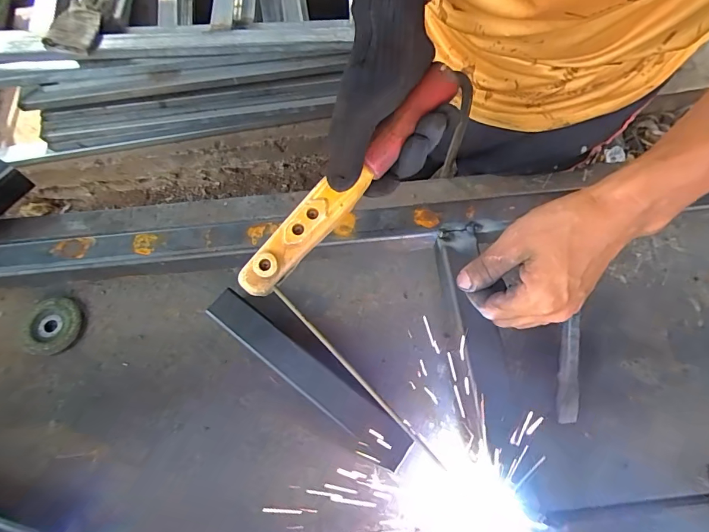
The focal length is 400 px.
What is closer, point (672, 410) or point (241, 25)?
point (672, 410)

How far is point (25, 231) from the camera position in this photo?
0.52 metres

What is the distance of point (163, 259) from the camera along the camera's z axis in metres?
0.42

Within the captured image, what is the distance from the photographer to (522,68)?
0.41m

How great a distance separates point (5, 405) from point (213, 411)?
0.23 metres

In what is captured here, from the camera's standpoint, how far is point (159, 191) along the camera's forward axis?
1371mm

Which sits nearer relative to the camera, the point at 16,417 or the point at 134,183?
the point at 16,417

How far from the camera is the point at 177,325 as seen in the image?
48.8cm

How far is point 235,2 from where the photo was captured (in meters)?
1.16

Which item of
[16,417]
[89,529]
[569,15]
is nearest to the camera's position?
[569,15]

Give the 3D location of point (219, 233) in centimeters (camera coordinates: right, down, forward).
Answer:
(-14.6, -3.5, 43.7)

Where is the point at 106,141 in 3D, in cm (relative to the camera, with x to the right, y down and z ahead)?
(-72.9, -36.5, 119.0)

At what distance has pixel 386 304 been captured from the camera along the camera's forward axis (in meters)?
0.51

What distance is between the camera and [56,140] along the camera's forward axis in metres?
1.11

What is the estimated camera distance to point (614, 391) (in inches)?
18.37

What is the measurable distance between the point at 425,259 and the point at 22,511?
19.80 inches

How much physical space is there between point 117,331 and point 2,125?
3.673ft

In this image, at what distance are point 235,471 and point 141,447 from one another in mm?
106

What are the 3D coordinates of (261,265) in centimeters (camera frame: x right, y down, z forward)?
(-7.3, 0.0, 31.9)

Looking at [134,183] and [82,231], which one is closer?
[82,231]

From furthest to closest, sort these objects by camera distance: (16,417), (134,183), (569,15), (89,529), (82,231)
(134,183), (82,231), (16,417), (89,529), (569,15)

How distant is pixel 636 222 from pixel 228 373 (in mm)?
420

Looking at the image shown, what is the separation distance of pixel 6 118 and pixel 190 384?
1249 mm
